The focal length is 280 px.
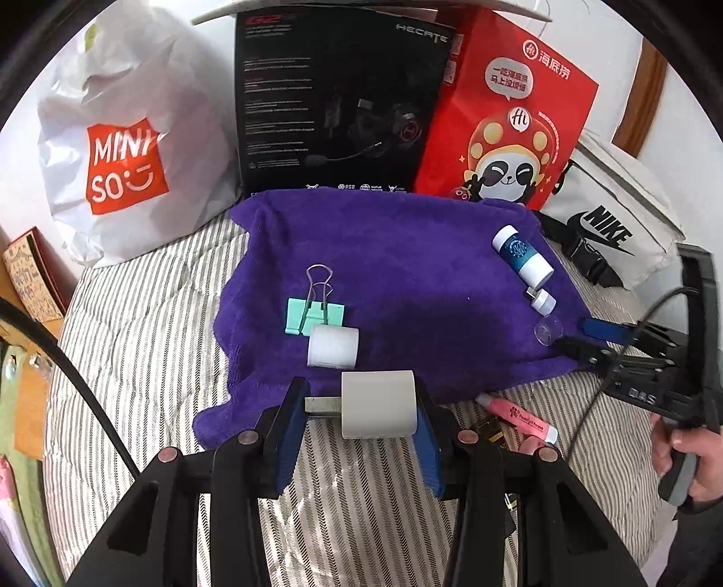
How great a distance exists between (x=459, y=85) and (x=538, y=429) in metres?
0.331

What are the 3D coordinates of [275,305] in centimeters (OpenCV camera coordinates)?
(-6.3, -0.7, 20.8)

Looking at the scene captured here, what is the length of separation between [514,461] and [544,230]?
0.413m

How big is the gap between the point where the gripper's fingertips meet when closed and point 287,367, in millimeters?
64

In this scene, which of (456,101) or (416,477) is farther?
(456,101)

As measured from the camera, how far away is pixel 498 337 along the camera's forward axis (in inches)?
8.97

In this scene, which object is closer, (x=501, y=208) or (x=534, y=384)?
(x=534, y=384)

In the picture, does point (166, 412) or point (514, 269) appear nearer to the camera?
point (166, 412)

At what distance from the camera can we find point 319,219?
26.8 cm

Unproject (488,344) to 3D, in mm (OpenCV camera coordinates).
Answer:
(115, 27, 222)

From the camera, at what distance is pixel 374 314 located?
0.225 metres

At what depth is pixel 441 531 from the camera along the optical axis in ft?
0.451

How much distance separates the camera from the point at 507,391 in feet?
0.664

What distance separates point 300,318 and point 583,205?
44.9cm

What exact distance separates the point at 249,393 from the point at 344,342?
0.067 m

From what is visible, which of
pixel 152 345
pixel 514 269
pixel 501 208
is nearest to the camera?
pixel 152 345

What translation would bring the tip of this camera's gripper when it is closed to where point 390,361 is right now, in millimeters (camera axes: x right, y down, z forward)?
(25, 1, 73)

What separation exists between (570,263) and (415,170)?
279 millimetres

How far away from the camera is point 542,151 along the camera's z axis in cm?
26.2

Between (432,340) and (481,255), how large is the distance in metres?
0.138

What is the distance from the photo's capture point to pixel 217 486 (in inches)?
2.12

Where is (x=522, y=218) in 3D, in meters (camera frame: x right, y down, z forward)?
(0.214, -0.123, 0.298)

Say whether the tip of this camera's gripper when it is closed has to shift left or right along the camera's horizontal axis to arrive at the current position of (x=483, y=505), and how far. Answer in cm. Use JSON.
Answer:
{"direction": "right", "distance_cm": 3.0}

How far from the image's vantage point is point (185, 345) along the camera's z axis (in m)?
0.193

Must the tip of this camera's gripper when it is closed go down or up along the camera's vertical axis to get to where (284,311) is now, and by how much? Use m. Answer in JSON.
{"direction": "up", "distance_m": 0.036}

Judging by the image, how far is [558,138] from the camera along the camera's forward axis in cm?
24.5

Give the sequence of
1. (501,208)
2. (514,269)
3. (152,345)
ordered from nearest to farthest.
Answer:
(152,345), (514,269), (501,208)
